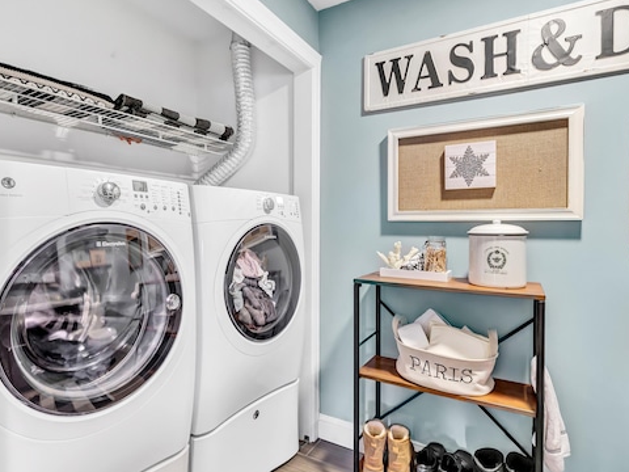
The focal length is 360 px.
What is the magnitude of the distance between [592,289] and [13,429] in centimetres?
187

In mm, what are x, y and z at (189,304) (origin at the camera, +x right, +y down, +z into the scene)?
(-421, 231, 1189)

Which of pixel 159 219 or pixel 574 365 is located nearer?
pixel 159 219

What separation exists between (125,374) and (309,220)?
1.14 meters

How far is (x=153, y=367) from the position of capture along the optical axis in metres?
1.09

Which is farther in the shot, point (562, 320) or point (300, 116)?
point (300, 116)

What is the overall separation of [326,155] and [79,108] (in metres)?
1.13

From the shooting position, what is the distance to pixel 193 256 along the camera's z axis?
1216mm

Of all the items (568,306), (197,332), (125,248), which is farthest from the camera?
(568,306)

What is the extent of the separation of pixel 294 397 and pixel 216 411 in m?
0.51

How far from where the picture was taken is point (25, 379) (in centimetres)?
83

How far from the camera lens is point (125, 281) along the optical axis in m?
1.06

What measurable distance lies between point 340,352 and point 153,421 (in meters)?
1.05

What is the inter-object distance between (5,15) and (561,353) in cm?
257

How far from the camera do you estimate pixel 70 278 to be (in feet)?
3.07

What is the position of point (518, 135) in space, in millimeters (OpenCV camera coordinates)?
(821, -404, 1519)

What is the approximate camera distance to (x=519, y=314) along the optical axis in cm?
153

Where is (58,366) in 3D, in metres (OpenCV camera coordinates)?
(-0.68, 0.35, 0.92)

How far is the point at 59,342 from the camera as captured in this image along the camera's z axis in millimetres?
933

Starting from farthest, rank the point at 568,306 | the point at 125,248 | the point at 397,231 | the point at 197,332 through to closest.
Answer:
1. the point at 397,231
2. the point at 568,306
3. the point at 197,332
4. the point at 125,248

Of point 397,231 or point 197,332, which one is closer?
point 197,332

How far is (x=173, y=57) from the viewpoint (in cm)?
213

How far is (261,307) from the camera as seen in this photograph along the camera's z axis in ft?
5.07
